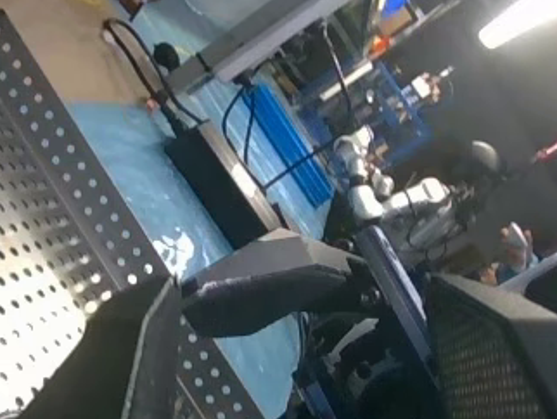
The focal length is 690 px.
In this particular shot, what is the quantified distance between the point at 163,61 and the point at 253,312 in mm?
907

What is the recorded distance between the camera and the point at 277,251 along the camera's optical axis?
148mm

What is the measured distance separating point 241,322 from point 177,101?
0.863m

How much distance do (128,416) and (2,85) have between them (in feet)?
1.500

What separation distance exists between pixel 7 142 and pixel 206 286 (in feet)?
1.192

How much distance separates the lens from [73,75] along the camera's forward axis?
64.7 centimetres

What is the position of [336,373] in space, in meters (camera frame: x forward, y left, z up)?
(0.155, -0.013, -0.038)

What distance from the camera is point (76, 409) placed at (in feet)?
0.229

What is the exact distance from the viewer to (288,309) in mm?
145

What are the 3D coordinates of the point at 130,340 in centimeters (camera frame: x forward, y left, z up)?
(8.1, 1.8, -1.6)

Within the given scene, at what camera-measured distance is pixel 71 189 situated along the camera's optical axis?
0.473 m

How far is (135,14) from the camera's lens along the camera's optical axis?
1.035m

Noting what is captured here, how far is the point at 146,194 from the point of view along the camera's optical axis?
2.099 feet

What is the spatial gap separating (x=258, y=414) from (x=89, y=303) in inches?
5.71

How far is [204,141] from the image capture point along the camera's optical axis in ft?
2.596

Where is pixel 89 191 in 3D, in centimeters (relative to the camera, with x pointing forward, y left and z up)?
(47.3, 13.5, 1.3)

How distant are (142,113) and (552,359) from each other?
76.3cm

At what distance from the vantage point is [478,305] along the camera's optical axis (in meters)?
0.091
